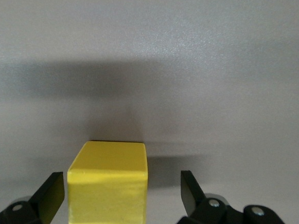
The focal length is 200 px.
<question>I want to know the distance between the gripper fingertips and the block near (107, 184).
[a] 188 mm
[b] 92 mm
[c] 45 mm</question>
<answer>c</answer>
